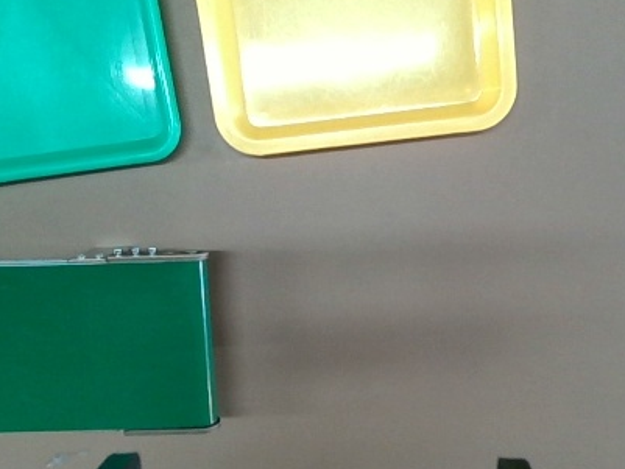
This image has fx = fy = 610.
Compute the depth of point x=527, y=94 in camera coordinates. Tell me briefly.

Maybe 539 mm.

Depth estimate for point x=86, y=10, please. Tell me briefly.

551 mm from the camera.

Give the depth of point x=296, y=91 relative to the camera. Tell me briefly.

Roughly 552 mm from the viewpoint.

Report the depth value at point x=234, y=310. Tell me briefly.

About 586 mm.

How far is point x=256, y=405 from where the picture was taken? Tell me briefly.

600 mm, roughly.

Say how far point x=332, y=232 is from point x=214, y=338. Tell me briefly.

My estimate is 155 mm.

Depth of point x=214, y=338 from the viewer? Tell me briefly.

592 mm, roughly.

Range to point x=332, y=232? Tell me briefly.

Roughly 569 mm from the viewpoint.

